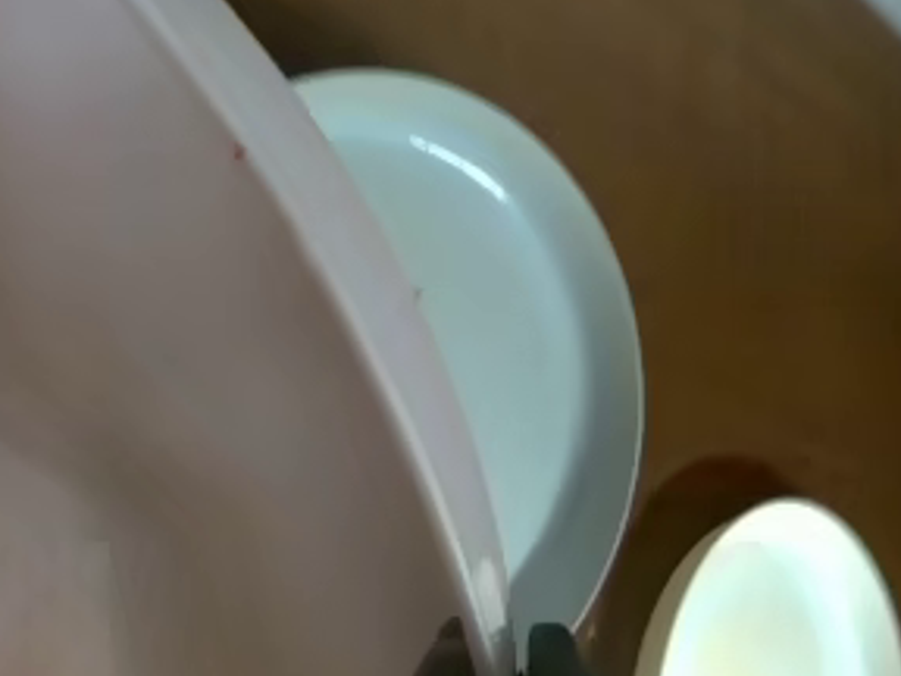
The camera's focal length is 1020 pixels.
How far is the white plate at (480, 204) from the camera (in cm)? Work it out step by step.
Real span ≈ 16.3 cm
Edge pixels: (418, 76), (612, 554)
Span in pixels = √((612 - 418)² + (554 - 76)²) = 516 px
Distance = focal length · real span / span in pixels = 1020 · 16.3 / 516 = 32.2 cm
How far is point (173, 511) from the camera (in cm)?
12.8
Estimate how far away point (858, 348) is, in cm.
52.6
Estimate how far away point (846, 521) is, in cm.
48.9
